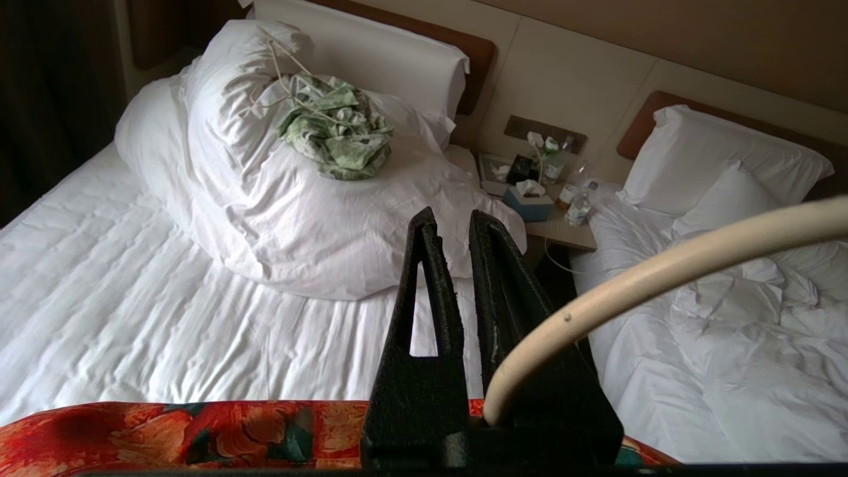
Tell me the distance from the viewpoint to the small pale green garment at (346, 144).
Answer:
Around 96.0 cm.
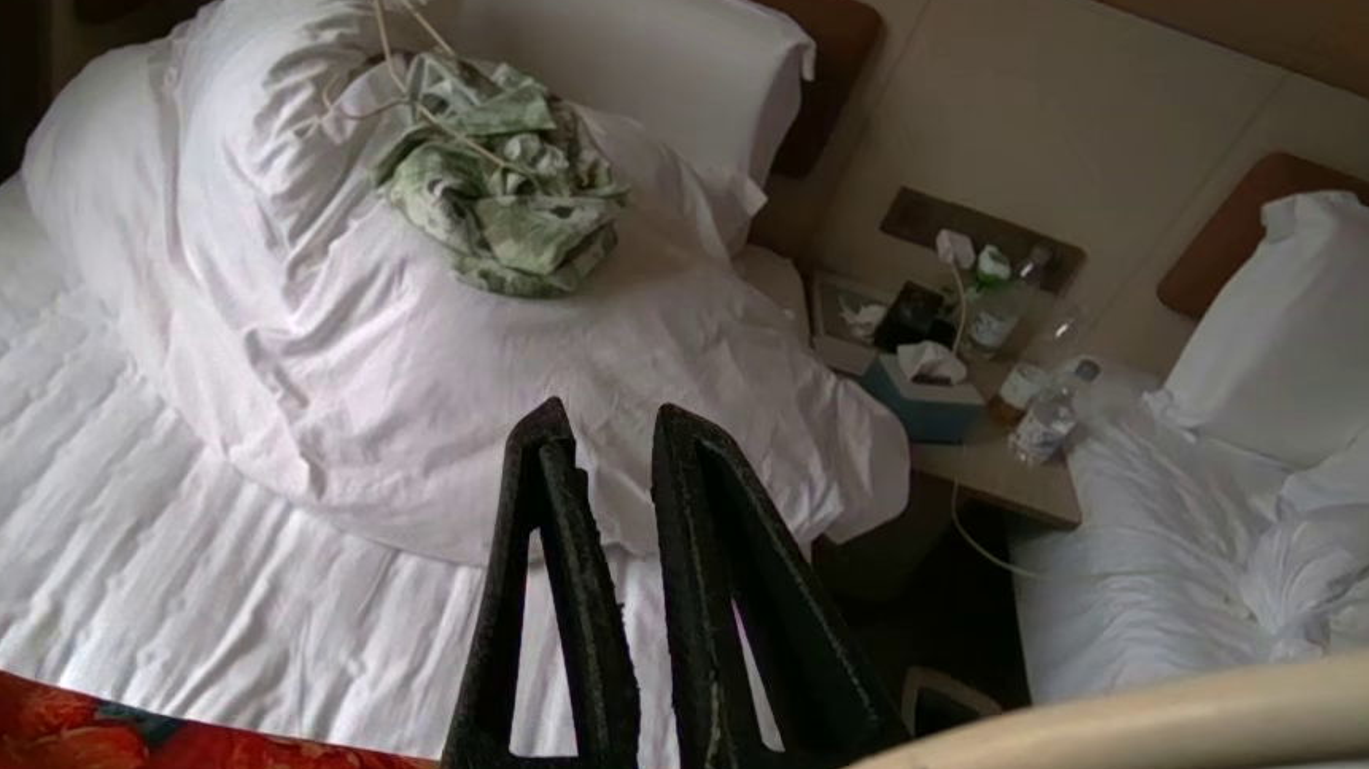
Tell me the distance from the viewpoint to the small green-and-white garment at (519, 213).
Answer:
Around 102.8 cm.
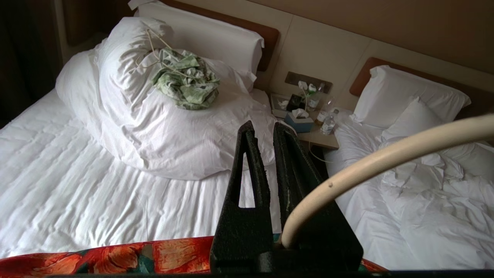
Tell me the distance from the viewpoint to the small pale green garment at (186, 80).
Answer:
Around 97.1 cm.
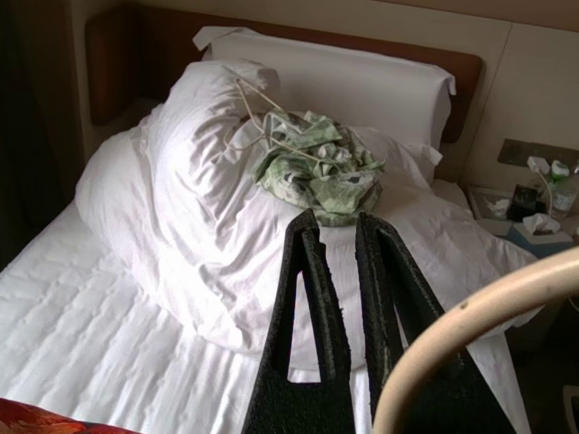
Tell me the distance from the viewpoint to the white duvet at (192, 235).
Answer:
Around 102.4 cm.
